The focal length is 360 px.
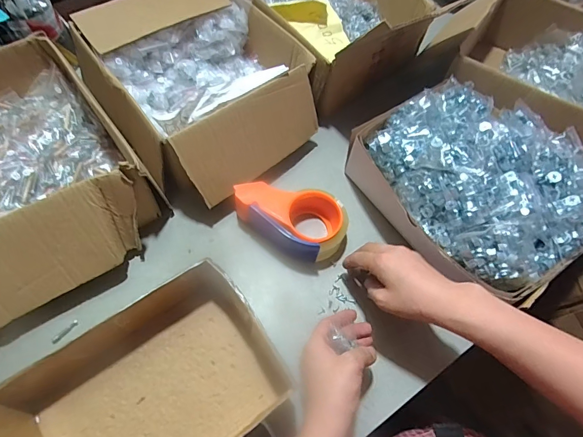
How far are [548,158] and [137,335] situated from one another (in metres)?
0.554

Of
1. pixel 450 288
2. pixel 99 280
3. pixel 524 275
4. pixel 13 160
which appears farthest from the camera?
pixel 13 160

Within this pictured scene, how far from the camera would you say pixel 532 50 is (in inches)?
27.73

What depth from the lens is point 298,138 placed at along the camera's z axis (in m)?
0.581

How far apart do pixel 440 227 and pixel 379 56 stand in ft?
1.056

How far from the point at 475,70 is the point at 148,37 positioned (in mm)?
516

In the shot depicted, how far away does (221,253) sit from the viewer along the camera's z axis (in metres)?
0.529

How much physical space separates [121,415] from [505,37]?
908 millimetres

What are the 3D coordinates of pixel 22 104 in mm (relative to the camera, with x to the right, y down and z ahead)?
(-425, -180, 577)

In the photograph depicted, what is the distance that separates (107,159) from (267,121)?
26.1 cm

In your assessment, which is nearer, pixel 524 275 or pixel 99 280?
pixel 524 275

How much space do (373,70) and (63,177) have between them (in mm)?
535

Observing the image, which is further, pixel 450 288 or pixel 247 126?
pixel 247 126

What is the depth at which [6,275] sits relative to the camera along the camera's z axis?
43.1 centimetres

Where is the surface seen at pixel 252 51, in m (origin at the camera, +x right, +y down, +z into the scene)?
(-0.070, -0.302, 0.657)

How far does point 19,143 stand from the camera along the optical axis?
1.798ft

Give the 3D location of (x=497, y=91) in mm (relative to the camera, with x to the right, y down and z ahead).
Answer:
(321, -197, 566)

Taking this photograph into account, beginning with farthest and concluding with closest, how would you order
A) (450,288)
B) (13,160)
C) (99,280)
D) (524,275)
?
(13,160), (99,280), (524,275), (450,288)

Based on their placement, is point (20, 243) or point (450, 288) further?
point (20, 243)

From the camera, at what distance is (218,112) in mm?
488

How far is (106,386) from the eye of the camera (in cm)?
41.1

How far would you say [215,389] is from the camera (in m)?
0.408

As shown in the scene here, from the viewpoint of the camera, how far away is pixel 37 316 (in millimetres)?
465
